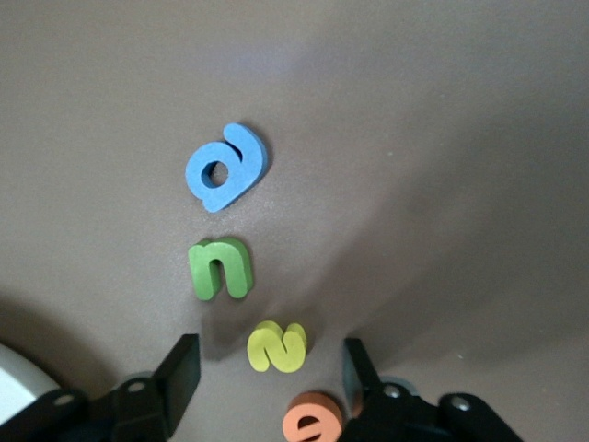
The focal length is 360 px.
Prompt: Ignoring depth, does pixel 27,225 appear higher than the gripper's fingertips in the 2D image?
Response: Yes.

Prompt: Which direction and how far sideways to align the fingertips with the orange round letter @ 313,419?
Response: Roughly 1.8 cm right for the orange round letter @ 313,419.

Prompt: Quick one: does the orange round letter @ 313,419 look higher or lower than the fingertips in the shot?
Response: The orange round letter @ 313,419 is lower in the shot.

